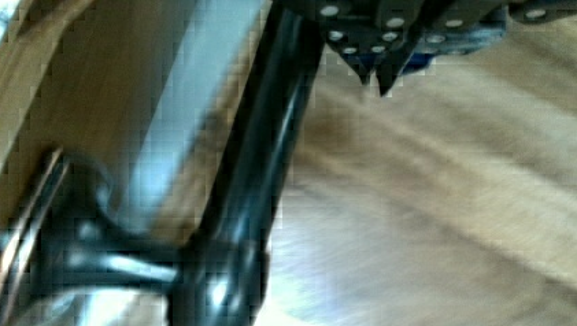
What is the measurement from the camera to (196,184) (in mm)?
192

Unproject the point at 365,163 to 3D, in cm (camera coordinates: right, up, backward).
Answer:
(3.8, 0.0, -21.0)

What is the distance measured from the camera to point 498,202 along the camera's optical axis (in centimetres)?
21.5

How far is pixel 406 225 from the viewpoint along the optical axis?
0.679 ft

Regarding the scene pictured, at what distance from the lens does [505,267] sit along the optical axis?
0.685 ft

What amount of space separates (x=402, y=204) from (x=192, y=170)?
10.3cm

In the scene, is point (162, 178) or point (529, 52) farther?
point (529, 52)

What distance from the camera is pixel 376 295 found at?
0.654 ft

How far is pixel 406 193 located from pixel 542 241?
0.074 meters

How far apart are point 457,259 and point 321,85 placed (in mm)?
109

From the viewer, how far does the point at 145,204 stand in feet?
0.610

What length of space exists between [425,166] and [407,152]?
1.1cm

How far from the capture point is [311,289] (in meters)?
0.196

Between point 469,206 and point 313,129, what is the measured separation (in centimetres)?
8.8

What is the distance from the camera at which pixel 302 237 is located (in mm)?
200

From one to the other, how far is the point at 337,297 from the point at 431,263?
0.161 feet

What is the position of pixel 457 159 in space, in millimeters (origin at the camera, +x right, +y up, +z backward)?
(87, 2, -217)

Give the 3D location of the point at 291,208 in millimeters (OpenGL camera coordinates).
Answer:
(1, -22, -202)

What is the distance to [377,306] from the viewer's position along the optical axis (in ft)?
0.650
